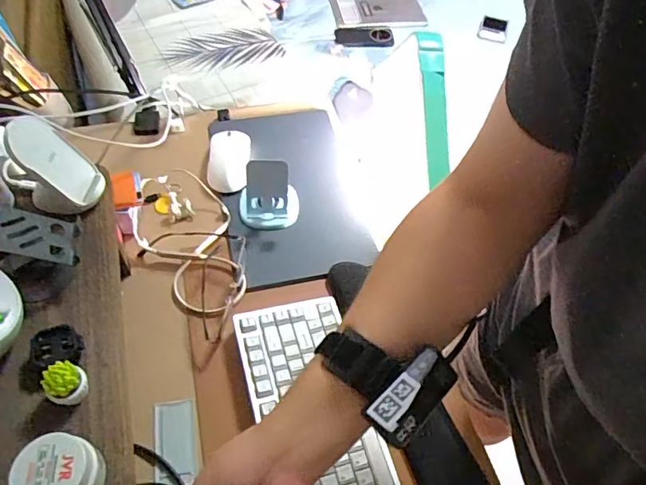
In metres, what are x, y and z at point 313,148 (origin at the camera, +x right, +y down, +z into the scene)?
(-0.018, -0.168, 0.895)

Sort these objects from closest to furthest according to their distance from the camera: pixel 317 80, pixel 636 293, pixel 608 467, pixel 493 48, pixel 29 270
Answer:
1. pixel 636 293
2. pixel 608 467
3. pixel 29 270
4. pixel 317 80
5. pixel 493 48

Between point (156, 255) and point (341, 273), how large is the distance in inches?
10.02

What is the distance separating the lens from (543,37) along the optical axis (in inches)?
11.44

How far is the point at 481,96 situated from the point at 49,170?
3.519ft

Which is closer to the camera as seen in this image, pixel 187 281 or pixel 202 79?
pixel 187 281

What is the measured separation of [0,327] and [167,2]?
0.95 metres

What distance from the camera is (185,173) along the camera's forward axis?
0.74 metres

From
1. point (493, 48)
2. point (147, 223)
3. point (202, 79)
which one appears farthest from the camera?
point (493, 48)

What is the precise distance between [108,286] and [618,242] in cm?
49.5

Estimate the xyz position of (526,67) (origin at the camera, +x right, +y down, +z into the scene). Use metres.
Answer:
(0.127, -0.109, 0.312)

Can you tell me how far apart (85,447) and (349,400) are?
9.28 inches

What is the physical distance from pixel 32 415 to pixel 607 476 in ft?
1.76

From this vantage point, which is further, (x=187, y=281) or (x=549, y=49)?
(x=187, y=281)

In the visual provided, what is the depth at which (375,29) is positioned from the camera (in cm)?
129.0

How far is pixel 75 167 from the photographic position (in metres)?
0.59

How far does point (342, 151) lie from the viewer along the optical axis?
41.35 inches

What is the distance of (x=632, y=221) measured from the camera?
26.4cm

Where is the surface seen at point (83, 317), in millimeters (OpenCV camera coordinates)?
(-253, 79, 525)

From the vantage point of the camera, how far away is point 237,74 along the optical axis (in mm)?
1009

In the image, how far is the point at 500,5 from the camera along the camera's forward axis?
4.447ft

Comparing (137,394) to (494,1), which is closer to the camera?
(137,394)

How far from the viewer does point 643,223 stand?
25.9cm
